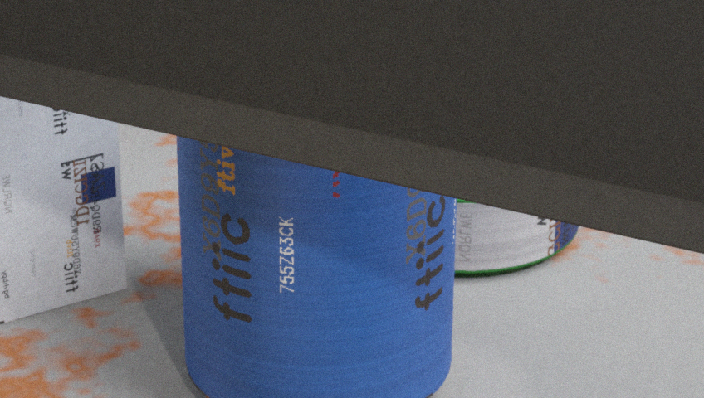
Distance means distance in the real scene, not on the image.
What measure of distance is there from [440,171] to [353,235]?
0.365 ft

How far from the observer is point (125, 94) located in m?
0.417

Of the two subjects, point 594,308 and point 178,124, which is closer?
point 178,124

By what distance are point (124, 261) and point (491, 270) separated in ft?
0.402

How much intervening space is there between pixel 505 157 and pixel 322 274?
0.131m

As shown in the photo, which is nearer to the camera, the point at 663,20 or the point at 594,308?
the point at 663,20

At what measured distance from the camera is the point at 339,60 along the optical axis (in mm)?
386

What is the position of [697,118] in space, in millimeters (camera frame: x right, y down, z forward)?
(67, -16, 353)

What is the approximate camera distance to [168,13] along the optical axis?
0.402 metres

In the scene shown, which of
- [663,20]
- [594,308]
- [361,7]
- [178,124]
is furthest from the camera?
[594,308]

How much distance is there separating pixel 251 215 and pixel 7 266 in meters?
0.117

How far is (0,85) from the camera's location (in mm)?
434

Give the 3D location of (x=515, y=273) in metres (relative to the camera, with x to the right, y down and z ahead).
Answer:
(0.056, 0.025, 0.618)

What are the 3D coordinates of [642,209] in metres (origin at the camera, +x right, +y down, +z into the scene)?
(0.059, 0.002, 0.367)

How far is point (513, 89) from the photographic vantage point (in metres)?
0.369

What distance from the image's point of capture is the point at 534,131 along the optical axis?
37.1 cm

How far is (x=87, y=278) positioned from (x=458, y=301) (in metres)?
0.122

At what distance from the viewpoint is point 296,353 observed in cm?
51.0

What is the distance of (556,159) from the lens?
37.1 cm

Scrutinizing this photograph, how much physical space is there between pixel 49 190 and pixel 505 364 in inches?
6.03

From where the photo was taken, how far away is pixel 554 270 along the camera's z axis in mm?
620

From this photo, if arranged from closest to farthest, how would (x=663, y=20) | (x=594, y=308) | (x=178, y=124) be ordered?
(x=663, y=20) → (x=178, y=124) → (x=594, y=308)

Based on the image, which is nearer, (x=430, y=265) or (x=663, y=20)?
(x=663, y=20)
